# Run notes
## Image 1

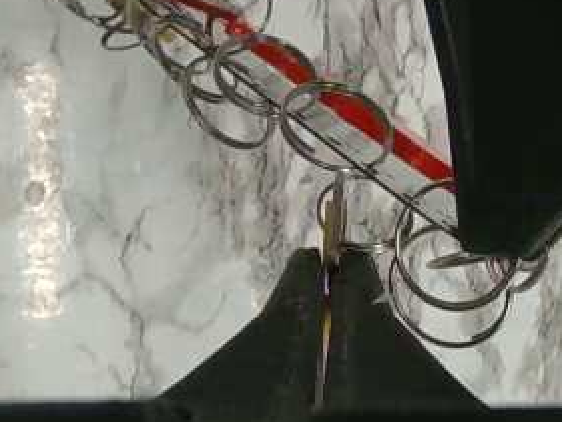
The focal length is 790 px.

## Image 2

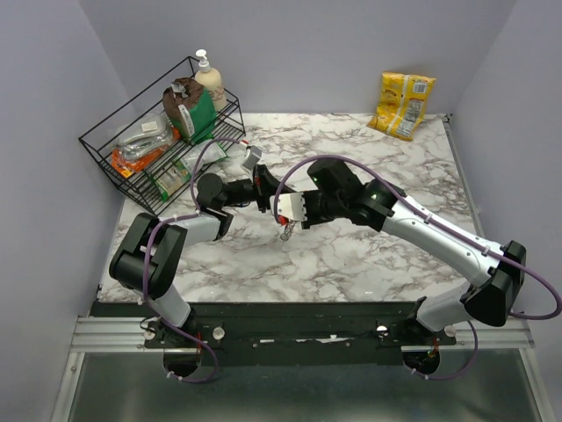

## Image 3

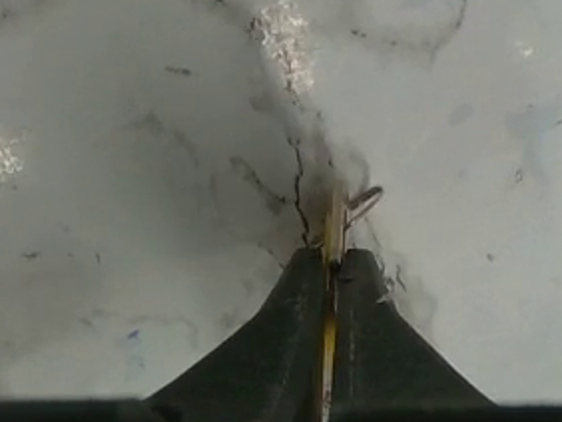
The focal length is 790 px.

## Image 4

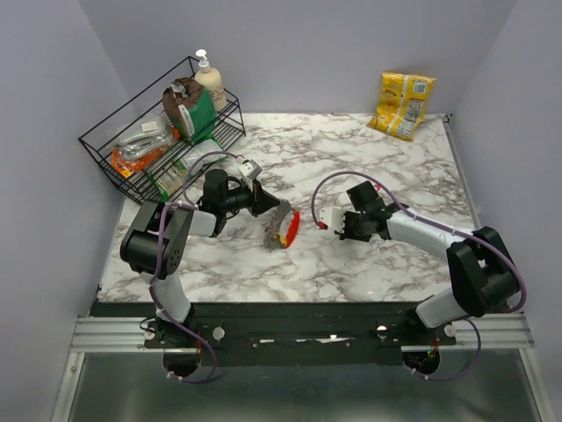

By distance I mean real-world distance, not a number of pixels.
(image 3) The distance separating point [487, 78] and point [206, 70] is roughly two inches.
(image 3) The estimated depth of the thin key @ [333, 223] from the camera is six inches.
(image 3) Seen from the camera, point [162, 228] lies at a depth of six inches.
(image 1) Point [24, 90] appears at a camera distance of twelve inches.
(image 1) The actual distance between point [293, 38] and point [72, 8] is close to four inches.
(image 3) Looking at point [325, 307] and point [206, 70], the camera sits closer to point [325, 307].
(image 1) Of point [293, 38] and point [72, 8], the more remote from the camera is point [293, 38].
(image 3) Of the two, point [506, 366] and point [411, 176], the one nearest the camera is point [411, 176].
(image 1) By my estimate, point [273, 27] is fourteen inches from the camera.
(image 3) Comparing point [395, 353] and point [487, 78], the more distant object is point [487, 78].
